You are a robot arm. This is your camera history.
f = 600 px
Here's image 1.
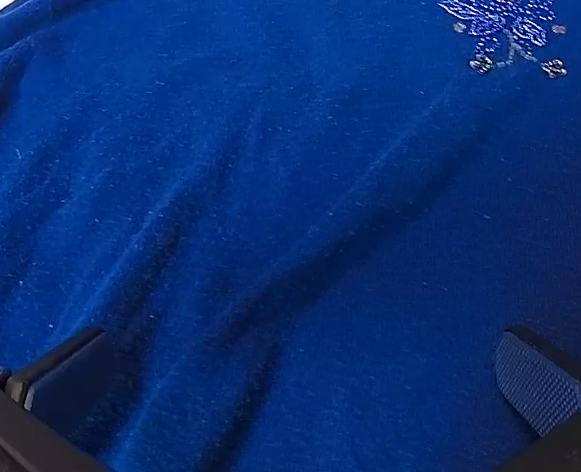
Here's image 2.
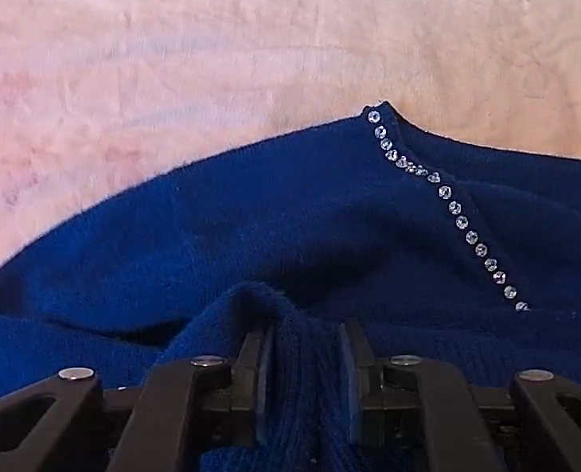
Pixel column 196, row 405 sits four inches from the camera.
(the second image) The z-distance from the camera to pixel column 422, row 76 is eleven inches.
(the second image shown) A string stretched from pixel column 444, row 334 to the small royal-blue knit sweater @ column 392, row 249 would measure two inches.
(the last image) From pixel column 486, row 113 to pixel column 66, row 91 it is eight inches.
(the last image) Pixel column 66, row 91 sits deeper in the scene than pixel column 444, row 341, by three inches.
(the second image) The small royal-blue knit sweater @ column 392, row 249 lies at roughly eight inches from the camera.
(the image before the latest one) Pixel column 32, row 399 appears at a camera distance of four inches.
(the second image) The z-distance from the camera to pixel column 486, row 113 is eleven inches.
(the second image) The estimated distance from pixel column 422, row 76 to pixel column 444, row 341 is six inches.
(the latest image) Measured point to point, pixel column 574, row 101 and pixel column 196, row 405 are eleven inches apart.
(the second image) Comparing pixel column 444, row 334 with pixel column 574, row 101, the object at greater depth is pixel column 574, row 101.
